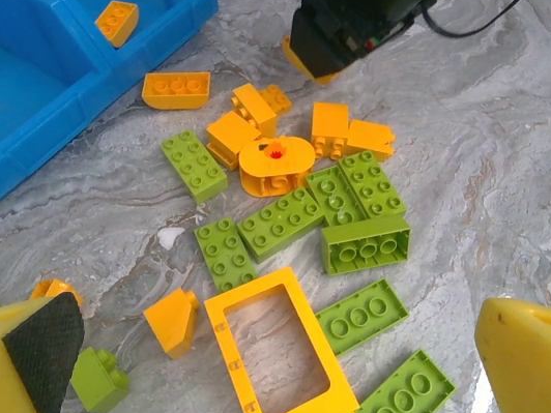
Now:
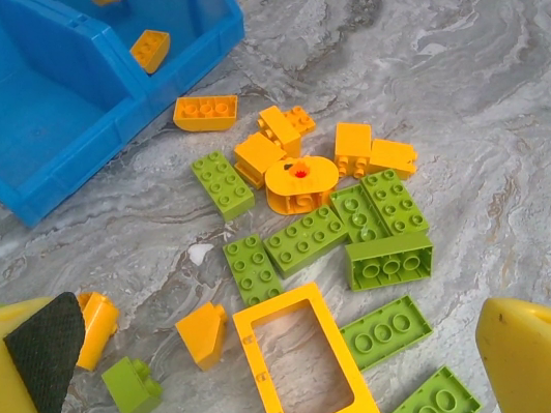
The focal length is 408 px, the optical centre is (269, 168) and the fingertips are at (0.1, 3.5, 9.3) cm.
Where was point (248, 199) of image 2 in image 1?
[221, 180]
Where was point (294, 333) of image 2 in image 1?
[268, 319]
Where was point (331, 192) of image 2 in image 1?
[308, 173]
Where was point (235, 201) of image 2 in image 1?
[208, 182]
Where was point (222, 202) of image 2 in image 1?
[193, 183]
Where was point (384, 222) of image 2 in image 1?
[361, 204]
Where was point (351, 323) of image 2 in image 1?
[327, 308]
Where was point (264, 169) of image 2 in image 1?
[238, 149]
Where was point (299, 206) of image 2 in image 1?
[274, 188]
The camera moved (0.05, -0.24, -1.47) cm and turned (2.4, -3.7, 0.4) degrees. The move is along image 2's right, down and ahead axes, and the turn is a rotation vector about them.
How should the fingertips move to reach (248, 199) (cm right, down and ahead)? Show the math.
In image 1: (221, 180)
Lens distortion: small
With the camera's turn undone = (221, 180) rotated by (-2.4, 3.7, -0.4) degrees = (248, 197)
Shift in y = 197 - 199 = -2 px, too small to triangulate
Depth ~ 35.6 cm
Right of the camera = (x - centre x) * depth / focal length = (248 - 269) * 35.6 / 408 = -1.8 cm
Down from the camera = (y - centre y) * depth / focal length = (199 - 168) * 35.6 / 408 = 2.7 cm
Offset = (right, down, depth) - fingertips = (-1.8, 2.7, 35.6) - (0.1, 3.5, 9.3) = (-1.9, -0.8, 26.3) cm
Between the fingers? no
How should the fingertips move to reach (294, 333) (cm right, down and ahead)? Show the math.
In image 1: (268, 319)
Lens distortion: small
With the camera's turn undone = (268, 319) rotated by (-2.4, 3.7, -0.4) degrees = (296, 339)
Shift in y = 339 - 333 = 6 px, too small to triangulate
Depth ~ 30.5 cm
Right of the camera = (x - centre x) * depth / focal length = (294 - 269) * 30.5 / 408 = 1.9 cm
Down from the camera = (y - centre y) * depth / focal length = (333 - 168) * 30.5 / 408 = 12.3 cm
Offset = (right, down, depth) - fingertips = (1.9, 12.3, 30.5) - (0.1, 3.5, 9.3) = (1.8, 8.8, 21.2) cm
Between the fingers? no
